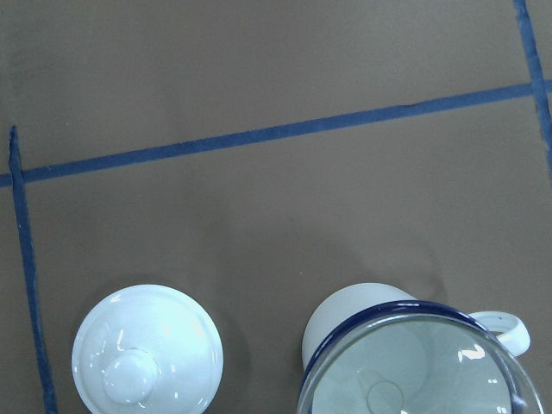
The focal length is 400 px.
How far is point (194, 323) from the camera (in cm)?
28.2
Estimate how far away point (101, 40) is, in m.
0.30
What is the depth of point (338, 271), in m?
0.29
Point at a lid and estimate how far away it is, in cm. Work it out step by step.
Location: (148, 347)
Edge pixels: (73, 349), (221, 349)
Size in pixels = 221 − 73 = 148 px
Real size ≈ 10.3 cm
Distance = focal length × real size ÷ size in pixels = 400 × 10.3 ÷ 148 = 27.8 cm
